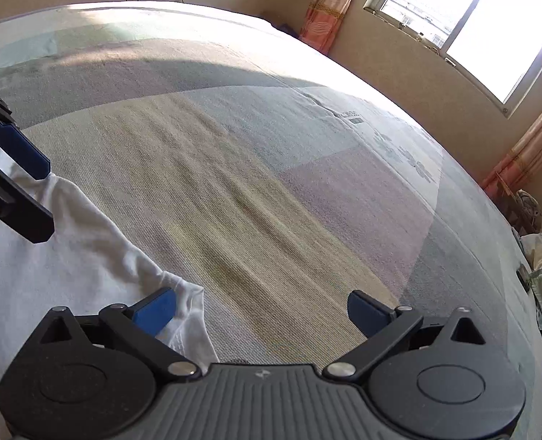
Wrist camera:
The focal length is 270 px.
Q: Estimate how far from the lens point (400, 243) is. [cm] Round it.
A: 27 cm
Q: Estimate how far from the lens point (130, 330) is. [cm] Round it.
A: 7 cm
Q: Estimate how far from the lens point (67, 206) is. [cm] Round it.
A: 16 cm
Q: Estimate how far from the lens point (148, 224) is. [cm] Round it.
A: 18 cm
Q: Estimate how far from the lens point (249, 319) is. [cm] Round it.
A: 16 cm
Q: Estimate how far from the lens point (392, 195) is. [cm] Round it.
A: 34 cm
